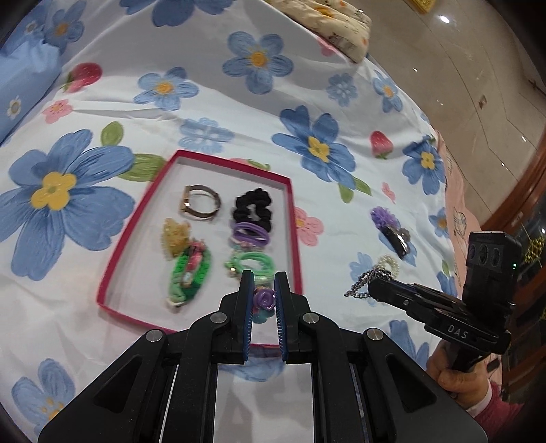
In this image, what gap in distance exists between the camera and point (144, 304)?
183 mm

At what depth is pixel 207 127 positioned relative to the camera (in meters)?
0.391

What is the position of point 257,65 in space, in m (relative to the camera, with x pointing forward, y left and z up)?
(0.396, 0.013, 0.376)

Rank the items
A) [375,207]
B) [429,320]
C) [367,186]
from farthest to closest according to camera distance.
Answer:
[367,186] > [375,207] > [429,320]

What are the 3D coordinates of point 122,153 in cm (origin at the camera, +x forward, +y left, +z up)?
(27.8, 23.4, 11.7)

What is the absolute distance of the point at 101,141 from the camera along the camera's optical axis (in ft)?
0.879

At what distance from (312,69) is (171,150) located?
1.388 feet

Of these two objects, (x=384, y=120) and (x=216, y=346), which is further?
(x=384, y=120)

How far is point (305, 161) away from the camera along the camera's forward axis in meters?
0.470

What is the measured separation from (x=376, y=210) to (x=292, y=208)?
28.4 centimetres

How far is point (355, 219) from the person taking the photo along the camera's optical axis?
0.431 meters

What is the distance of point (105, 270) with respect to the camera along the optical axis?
0.164m

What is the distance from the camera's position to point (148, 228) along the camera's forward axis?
240mm

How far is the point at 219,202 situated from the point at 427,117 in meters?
1.095

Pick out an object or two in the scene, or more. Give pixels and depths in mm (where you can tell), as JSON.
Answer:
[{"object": "small bead bracelet", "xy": [263, 299]}, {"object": "black scrunchie", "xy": [253, 208], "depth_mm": 315}, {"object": "purple hair clip", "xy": [383, 218], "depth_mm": 458}, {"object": "red tray", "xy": [292, 239], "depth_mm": 292}, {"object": "metal bangle", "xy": [200, 204]}, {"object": "flowered bed", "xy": [341, 112], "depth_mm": 548}]

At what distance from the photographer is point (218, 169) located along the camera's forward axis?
35.9cm

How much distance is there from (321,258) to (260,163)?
215 mm

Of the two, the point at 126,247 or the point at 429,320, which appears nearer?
the point at 429,320
